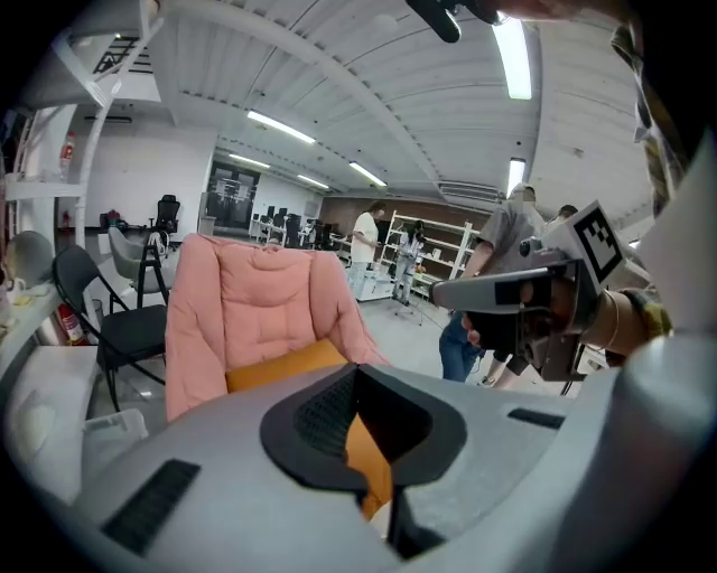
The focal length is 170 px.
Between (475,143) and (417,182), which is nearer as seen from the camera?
(475,143)

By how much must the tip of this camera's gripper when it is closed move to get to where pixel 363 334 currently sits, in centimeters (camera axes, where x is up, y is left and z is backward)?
(-13.8, -1.7, -52.0)

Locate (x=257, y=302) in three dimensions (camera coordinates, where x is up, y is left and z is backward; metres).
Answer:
(-0.070, 0.370, -0.575)

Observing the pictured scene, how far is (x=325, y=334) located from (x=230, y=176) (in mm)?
6196

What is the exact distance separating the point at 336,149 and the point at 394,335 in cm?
411.8

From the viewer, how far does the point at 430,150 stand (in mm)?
2452

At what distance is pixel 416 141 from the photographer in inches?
91.59

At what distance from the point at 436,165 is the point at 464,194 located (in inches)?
37.01

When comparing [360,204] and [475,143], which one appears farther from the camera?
[360,204]

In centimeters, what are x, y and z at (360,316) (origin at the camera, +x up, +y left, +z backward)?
(-13.1, -1.3, -68.3)

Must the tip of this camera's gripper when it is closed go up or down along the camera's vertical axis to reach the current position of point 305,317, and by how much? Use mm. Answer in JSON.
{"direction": "down", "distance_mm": 85}

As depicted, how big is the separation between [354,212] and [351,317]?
5200 mm

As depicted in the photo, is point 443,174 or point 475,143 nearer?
point 475,143

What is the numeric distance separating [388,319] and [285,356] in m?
2.086

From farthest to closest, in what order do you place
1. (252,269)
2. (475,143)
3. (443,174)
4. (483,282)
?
(443,174) > (475,143) > (252,269) > (483,282)

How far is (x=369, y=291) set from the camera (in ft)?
8.858

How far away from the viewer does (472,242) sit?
3.507 meters

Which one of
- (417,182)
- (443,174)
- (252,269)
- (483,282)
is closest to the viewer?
(483,282)

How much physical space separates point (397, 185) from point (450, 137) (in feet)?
8.898

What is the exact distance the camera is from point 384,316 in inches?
99.72

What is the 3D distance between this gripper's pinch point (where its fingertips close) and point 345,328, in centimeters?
54.2

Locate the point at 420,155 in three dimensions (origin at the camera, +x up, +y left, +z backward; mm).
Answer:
(2411, -1187, -2598)

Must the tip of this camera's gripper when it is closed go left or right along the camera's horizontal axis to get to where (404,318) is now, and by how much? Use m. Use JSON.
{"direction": "right", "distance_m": 0.763}

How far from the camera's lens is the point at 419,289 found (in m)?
4.079

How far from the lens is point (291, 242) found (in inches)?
136.35

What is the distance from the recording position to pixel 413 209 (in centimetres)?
468.5

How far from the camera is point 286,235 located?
11.922ft
